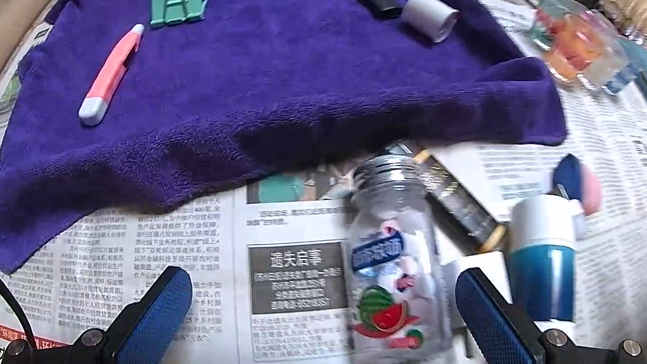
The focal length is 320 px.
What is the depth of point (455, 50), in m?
0.207
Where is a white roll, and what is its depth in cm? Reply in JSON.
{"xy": [430, 17], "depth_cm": 19.4}
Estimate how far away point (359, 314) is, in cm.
10.5
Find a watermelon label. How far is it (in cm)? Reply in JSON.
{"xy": [396, 260], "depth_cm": 10.5}
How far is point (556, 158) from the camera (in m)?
0.178
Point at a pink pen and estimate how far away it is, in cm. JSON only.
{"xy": [111, 74], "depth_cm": 15.9}
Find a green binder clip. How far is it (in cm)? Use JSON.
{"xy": [177, 4], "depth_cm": 19.2}
